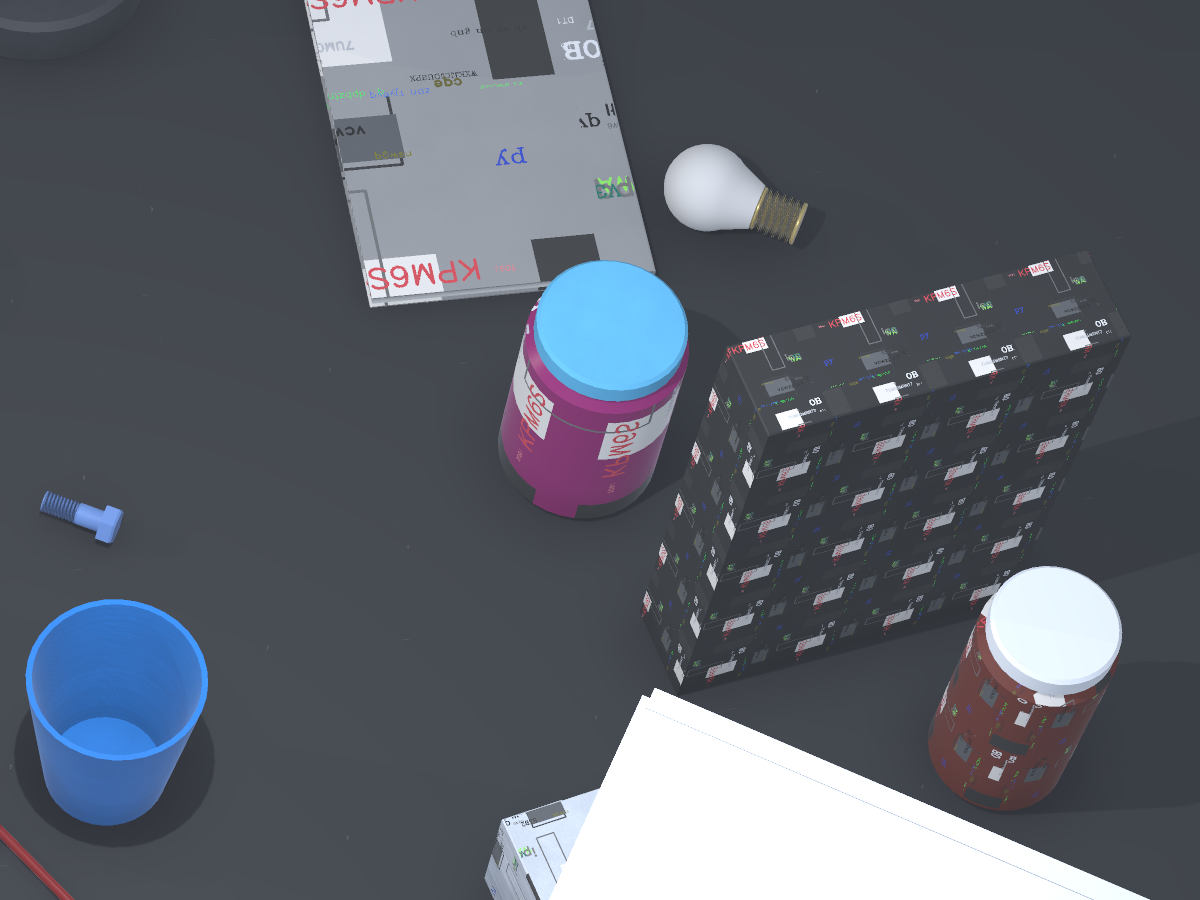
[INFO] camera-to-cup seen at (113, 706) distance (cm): 243
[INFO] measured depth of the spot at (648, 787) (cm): 196
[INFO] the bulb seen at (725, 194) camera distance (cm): 262
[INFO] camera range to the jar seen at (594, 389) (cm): 243
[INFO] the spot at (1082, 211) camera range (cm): 270
